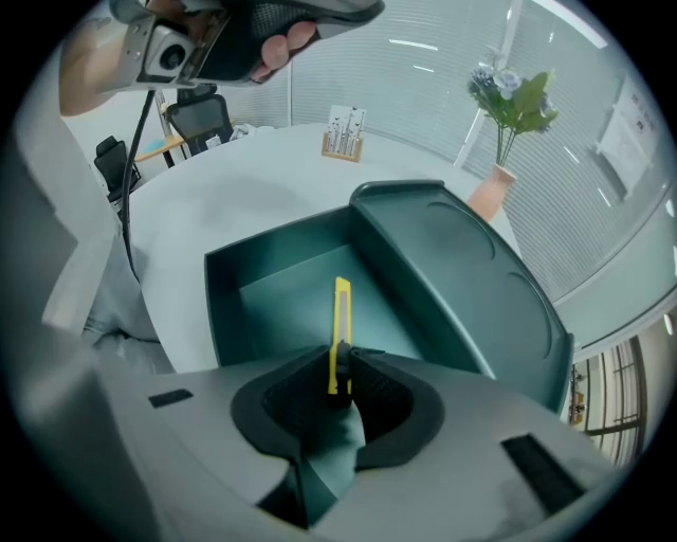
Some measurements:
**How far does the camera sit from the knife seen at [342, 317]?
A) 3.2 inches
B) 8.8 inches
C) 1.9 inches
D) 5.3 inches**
D

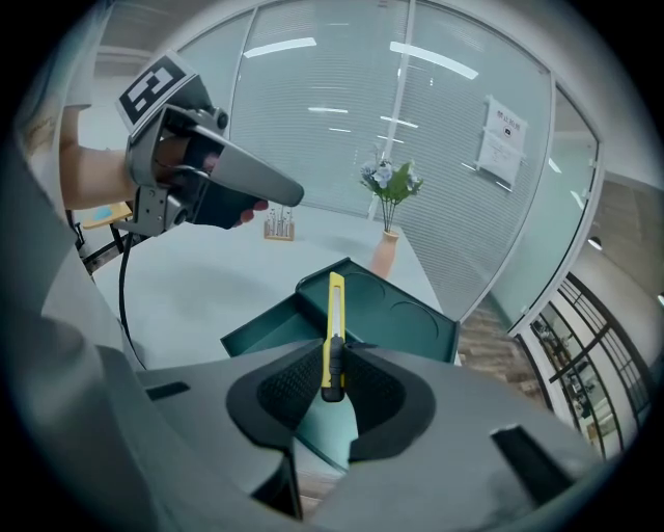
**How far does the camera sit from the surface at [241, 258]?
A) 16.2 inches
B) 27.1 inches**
A

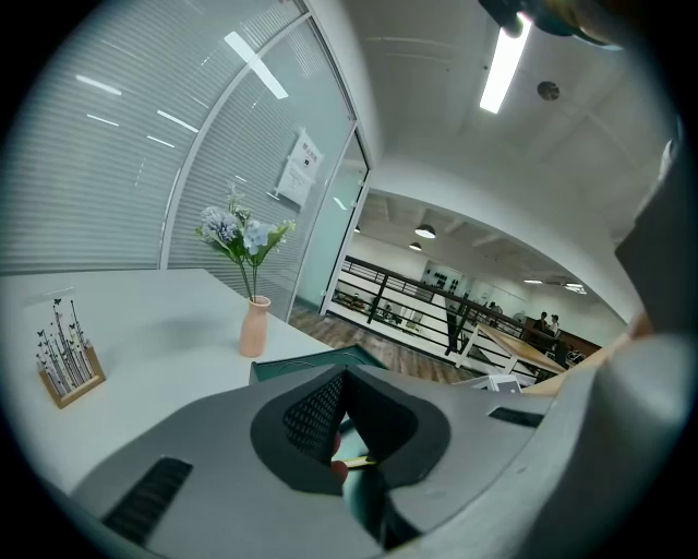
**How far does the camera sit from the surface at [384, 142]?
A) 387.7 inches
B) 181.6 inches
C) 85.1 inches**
C

